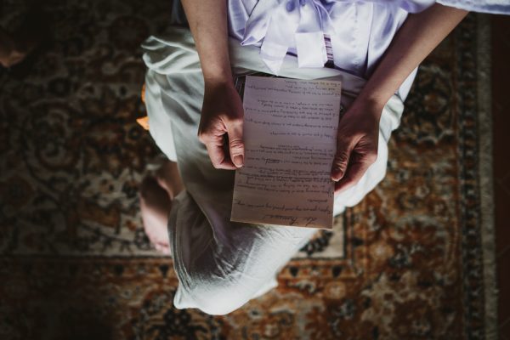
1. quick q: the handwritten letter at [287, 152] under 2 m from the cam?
Yes
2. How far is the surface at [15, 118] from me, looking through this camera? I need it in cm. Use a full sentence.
The range from the camera to the surface at [15, 118] is 111.0 cm.
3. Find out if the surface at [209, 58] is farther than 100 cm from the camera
No
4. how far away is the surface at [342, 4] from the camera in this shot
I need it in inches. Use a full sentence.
Measured from the camera, the surface at [342, 4] is 28.0 in away.
